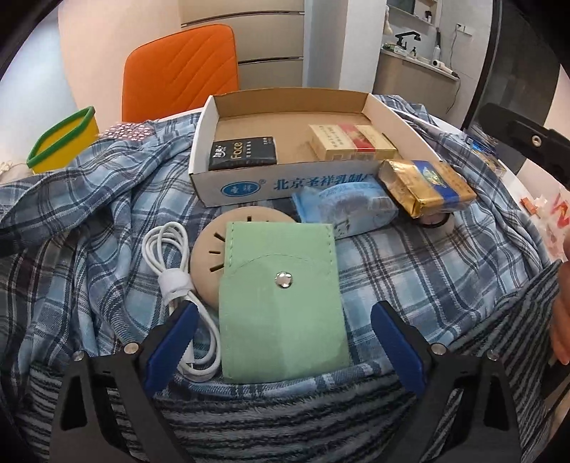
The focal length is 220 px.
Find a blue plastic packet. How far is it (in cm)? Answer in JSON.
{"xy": [342, 210], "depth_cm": 15.0}
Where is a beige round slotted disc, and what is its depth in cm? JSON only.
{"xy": [209, 256], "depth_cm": 13.6}
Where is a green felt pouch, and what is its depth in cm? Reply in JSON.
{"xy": [282, 299], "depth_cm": 11.7}
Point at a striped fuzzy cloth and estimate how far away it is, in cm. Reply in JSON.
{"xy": [267, 420], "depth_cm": 6.8}
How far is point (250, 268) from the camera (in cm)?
12.2
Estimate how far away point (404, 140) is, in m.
0.226
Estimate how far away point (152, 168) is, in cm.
20.4
